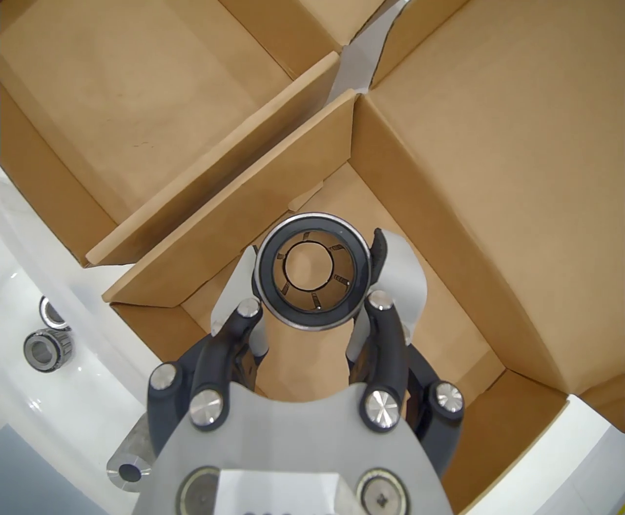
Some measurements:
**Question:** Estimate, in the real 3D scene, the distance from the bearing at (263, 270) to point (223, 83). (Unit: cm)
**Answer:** About 18.7 centimetres

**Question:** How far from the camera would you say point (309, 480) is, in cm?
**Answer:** About 4.4 centimetres

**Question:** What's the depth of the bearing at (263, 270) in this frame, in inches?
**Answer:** About 4.2 inches

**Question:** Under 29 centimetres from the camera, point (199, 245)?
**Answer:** Yes

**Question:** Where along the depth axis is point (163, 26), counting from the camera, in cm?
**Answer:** About 19.0 centimetres

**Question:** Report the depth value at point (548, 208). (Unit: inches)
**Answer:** About 5.2 inches

